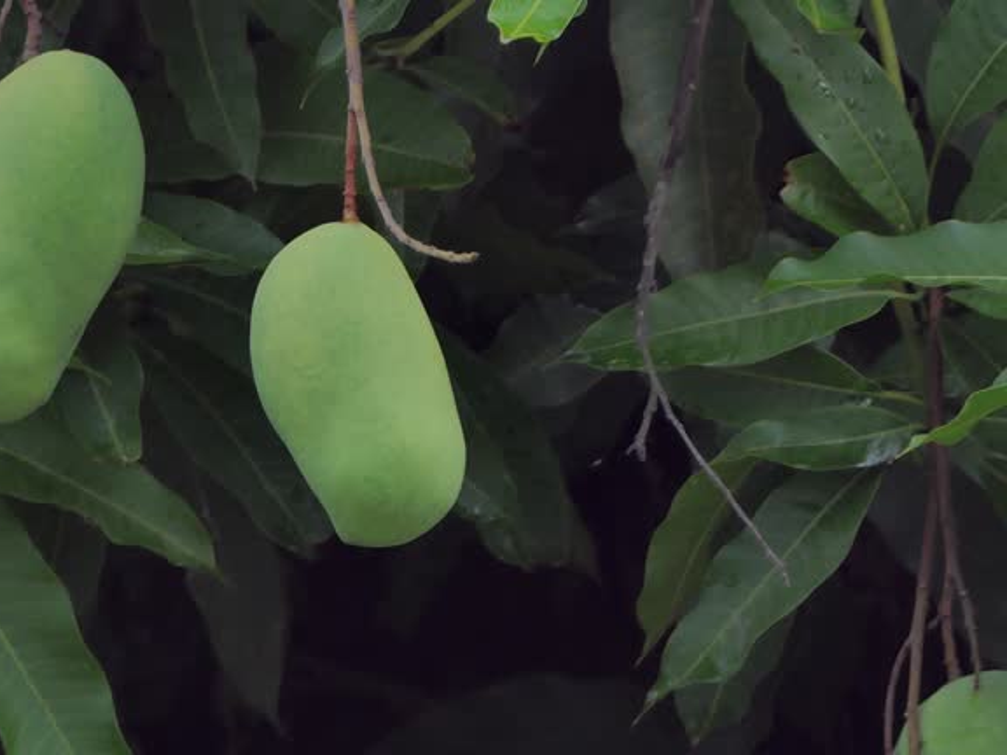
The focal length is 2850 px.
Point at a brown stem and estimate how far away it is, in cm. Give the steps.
Pixel: (350, 170)
Opposite edges: (350, 221), (352, 107)
Apparent size = √((352 − 350)² + (221 − 107)²) = 114 px
Actual size ≈ 3.9 cm
Distance from the camera = focal length × actual size / apparent size = 2850 × 3.9 / 114 = 97.5 cm
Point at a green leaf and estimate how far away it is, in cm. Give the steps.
Pixel: (721, 324)
Opposite edges: (574, 345), (895, 292)
Apparent size = √((895 − 574)² + (345 − 292)²) = 325 px
Actual size ≈ 14.6 cm
Distance from the camera = focal length × actual size / apparent size = 2850 × 14.6 / 325 = 128.0 cm
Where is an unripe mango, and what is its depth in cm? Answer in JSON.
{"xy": [32, 233], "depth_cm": 95.6}
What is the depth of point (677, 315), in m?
1.275
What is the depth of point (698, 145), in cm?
135.2
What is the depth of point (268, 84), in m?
1.376
